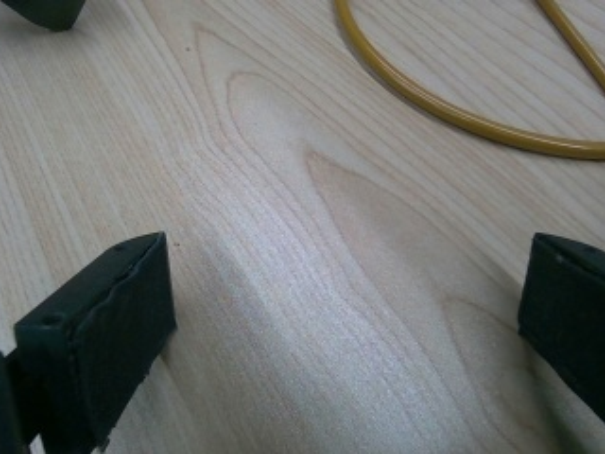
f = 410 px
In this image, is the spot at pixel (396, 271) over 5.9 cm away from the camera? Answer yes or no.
yes
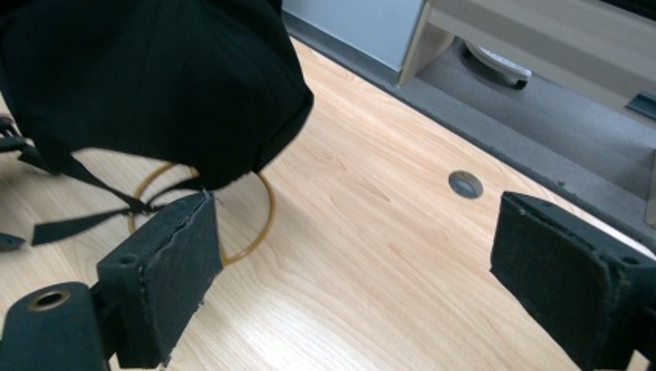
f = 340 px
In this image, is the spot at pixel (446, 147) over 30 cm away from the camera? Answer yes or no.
yes
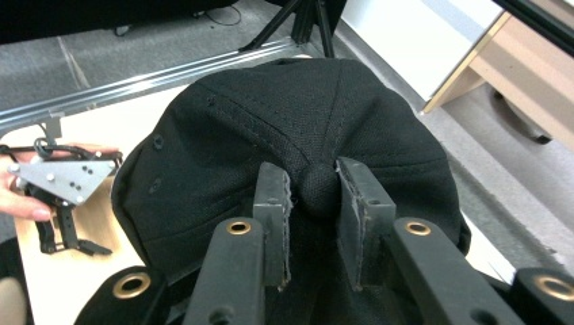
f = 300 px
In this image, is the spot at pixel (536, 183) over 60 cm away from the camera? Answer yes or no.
yes
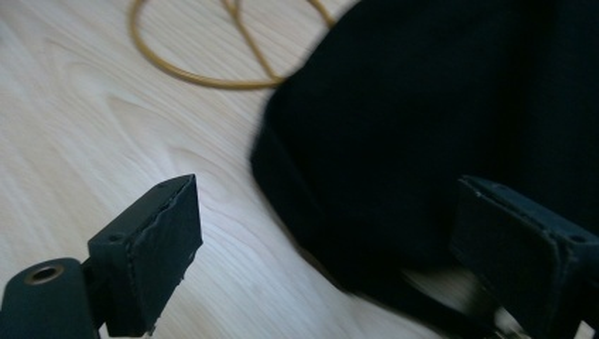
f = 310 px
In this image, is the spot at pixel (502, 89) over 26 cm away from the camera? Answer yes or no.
no
